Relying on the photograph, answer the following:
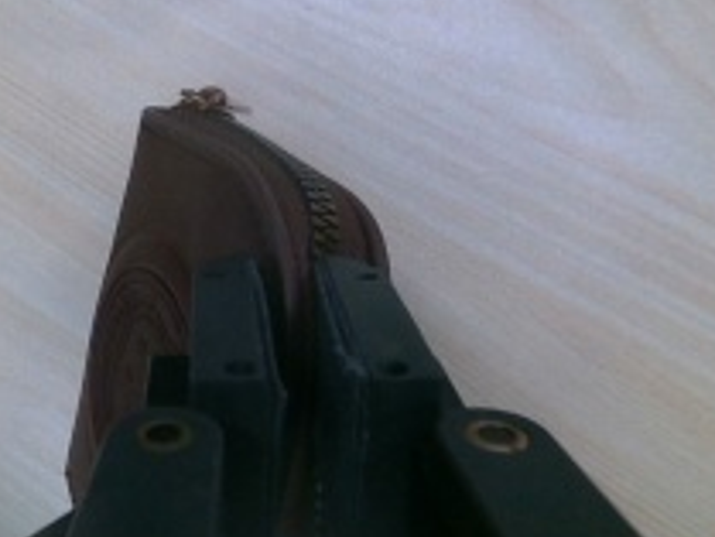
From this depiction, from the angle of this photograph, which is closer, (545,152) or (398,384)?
(398,384)

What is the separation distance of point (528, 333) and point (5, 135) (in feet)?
0.507

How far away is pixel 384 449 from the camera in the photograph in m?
0.079

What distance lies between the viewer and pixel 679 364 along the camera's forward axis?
211mm

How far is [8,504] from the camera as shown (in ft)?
0.691

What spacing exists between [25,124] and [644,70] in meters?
0.164

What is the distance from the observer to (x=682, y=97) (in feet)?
0.663

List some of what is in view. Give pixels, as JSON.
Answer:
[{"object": "brown zip pouch", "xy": [179, 289]}]

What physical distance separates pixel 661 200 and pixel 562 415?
6.1 centimetres

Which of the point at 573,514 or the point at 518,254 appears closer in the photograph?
the point at 573,514

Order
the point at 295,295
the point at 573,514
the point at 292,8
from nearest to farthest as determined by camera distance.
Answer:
the point at 573,514
the point at 295,295
the point at 292,8

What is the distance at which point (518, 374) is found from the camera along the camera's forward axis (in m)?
0.210

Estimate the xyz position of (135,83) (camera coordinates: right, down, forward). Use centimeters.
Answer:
(-6.1, -5.1, 19.7)

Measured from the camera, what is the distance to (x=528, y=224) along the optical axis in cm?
20.5

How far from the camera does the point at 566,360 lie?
0.210 meters

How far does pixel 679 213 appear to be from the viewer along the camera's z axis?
0.675 ft

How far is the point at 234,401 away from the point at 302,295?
1.59 inches

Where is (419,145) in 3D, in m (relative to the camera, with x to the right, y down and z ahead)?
(0.015, -0.032, 0.202)
